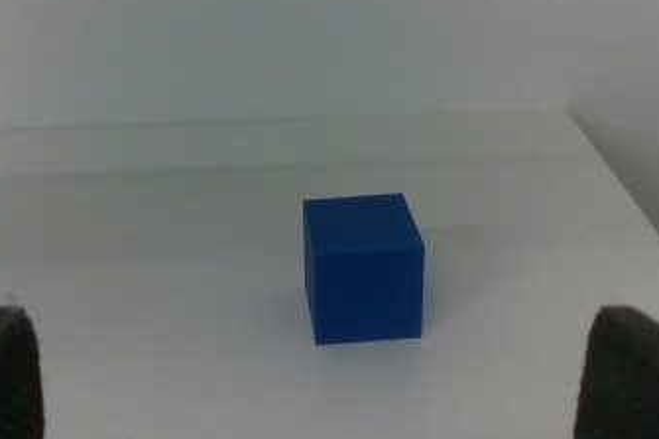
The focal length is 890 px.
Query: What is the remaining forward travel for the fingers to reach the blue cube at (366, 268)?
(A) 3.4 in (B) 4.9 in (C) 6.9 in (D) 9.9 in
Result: D
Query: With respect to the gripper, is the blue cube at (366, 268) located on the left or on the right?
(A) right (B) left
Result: A
